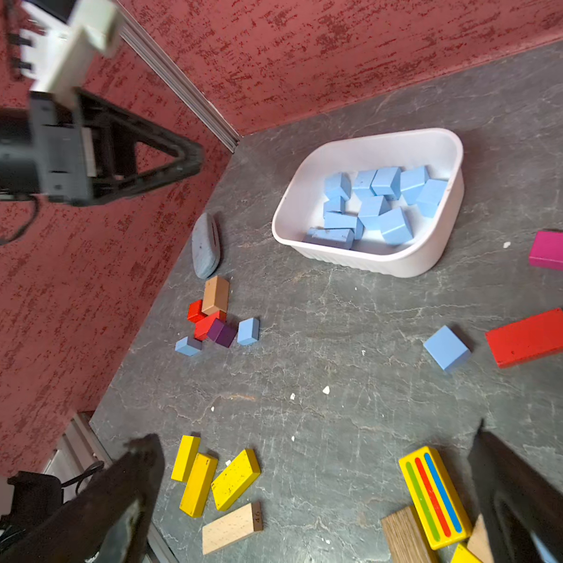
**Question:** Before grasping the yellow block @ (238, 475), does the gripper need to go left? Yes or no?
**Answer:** yes

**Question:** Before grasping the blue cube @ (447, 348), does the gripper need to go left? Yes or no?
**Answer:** no

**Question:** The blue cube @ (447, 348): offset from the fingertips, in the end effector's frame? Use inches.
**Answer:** Go 4.9 inches right, 4.0 inches down and 6.9 inches forward.

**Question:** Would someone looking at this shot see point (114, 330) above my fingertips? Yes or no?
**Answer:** Yes.

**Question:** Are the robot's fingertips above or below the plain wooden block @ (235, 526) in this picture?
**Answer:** The robot's fingertips appear above the plain wooden block @ (235, 526) in the picture.

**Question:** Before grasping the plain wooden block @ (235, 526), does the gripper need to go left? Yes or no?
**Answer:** yes

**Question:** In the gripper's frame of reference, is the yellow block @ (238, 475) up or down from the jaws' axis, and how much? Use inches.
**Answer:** Go 10.4 inches down.

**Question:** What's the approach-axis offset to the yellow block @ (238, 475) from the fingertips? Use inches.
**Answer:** Roughly 6.5 inches.

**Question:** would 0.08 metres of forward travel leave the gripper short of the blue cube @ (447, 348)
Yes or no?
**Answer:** yes

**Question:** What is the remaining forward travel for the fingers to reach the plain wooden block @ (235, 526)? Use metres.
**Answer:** Around 0.127 metres to go.

